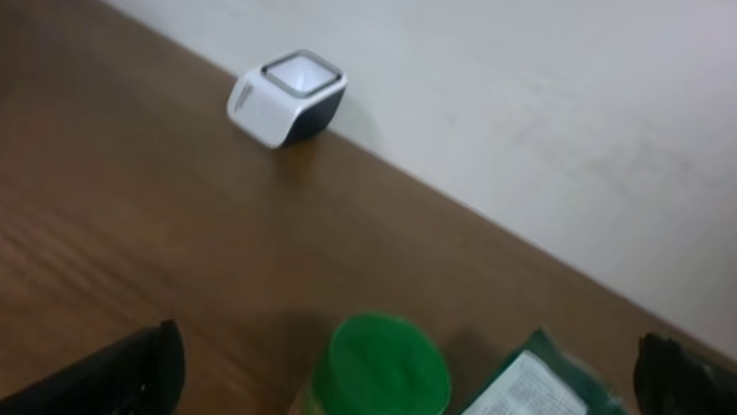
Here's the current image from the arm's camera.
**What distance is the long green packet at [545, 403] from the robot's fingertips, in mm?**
227 millimeters

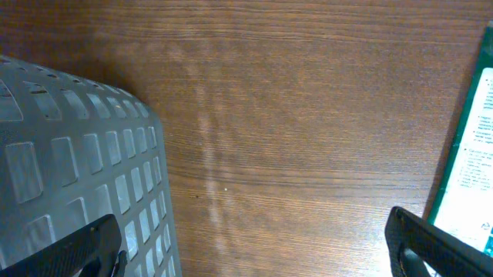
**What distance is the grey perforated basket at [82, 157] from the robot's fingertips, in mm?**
116 millimeters

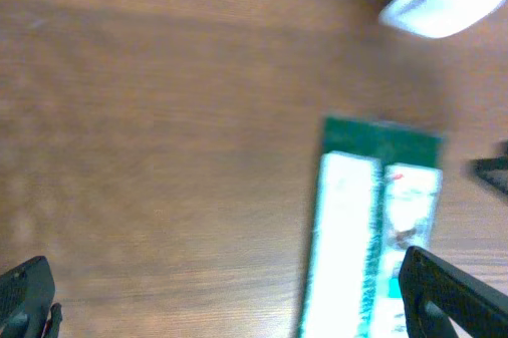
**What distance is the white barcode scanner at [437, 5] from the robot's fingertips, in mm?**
361 millimeters

